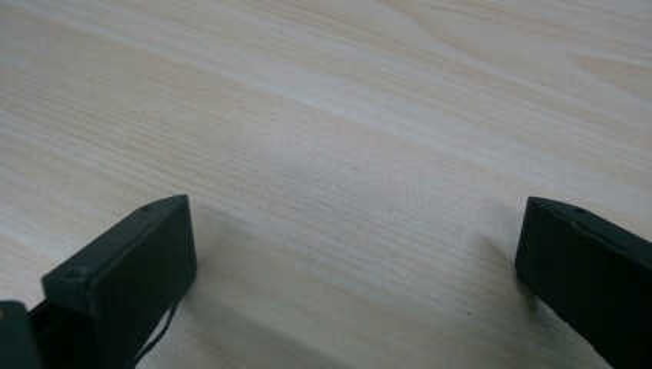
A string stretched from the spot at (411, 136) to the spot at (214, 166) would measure 68 mm.
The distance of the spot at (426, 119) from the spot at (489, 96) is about 28 mm.
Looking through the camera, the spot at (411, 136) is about 116 mm away.
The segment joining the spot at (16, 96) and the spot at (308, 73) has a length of 108 mm.
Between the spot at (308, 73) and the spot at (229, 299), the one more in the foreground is the spot at (229, 299).
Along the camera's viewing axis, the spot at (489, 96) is 125 mm out.
